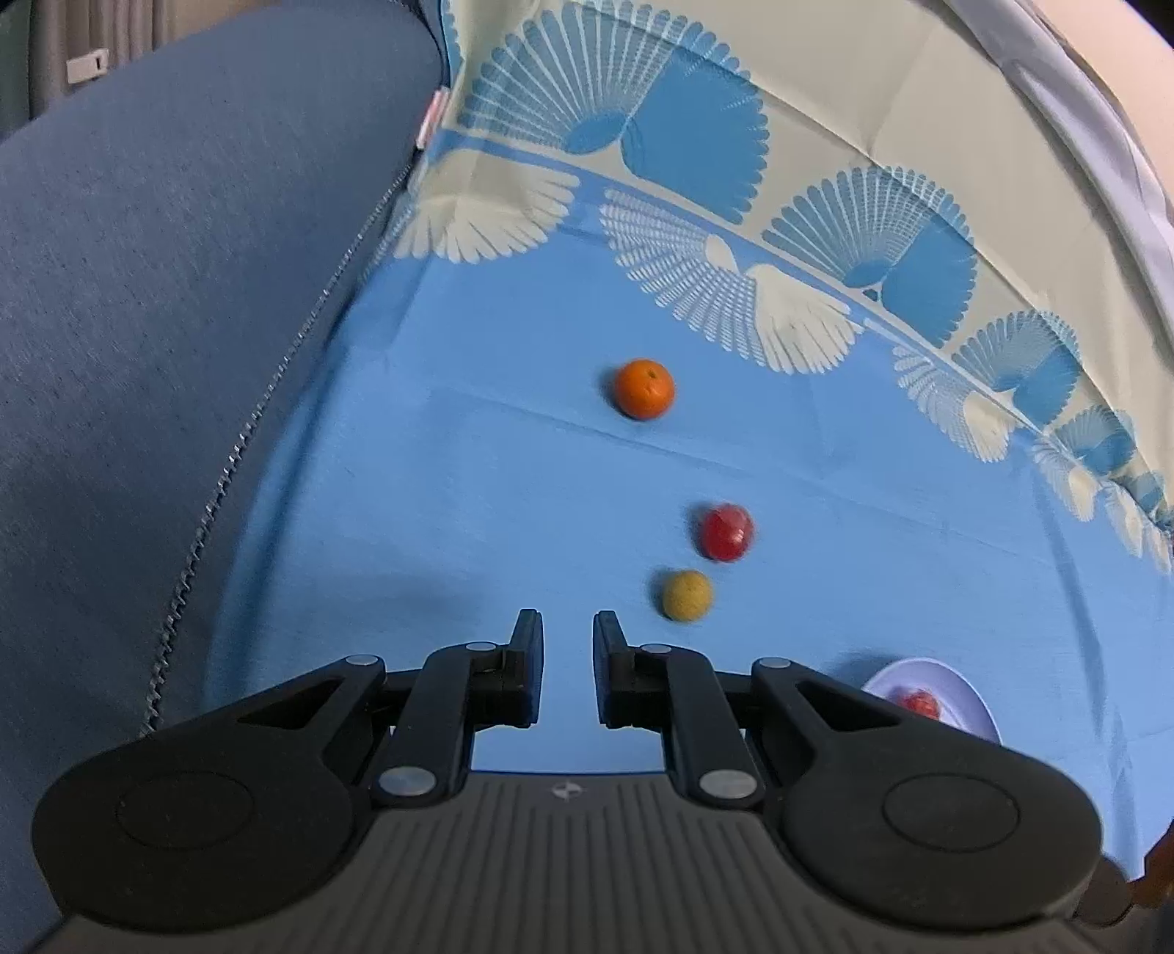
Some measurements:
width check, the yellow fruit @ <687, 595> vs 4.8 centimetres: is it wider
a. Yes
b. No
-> b.
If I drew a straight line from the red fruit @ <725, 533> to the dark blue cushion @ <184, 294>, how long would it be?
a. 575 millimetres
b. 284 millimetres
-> b.
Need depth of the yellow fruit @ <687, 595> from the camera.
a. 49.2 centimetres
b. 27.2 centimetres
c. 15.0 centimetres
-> b.
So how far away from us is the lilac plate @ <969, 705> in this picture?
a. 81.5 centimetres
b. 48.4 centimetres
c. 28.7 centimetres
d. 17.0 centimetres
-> c.
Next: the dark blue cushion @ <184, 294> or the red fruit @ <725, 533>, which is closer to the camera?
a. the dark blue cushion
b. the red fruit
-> a.
